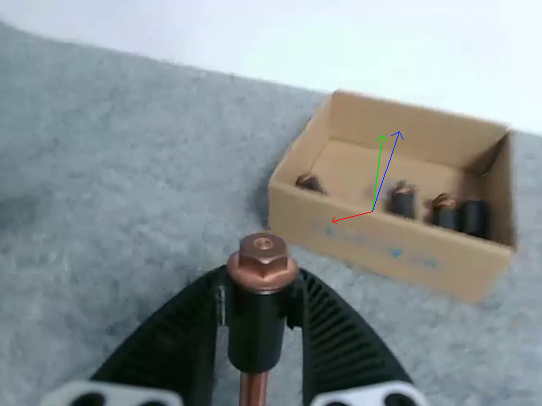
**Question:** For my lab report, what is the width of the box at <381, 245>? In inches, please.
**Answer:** 5.9 inches

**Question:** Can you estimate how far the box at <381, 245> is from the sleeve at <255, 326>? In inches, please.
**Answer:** 5.6 inches

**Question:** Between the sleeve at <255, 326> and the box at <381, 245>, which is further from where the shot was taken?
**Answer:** The box

